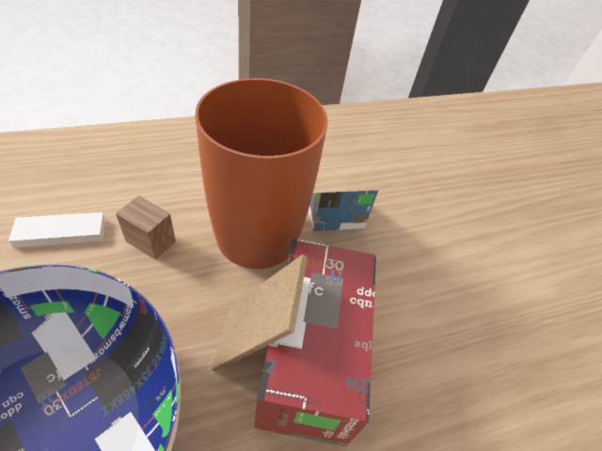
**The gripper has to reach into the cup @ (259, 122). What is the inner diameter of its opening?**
8.3cm

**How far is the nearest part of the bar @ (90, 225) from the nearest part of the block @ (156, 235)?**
1.9cm

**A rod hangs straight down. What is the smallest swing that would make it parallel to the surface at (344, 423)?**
0°

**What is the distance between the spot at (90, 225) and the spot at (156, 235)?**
6.5cm

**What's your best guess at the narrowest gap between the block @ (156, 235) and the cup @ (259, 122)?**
3.0cm

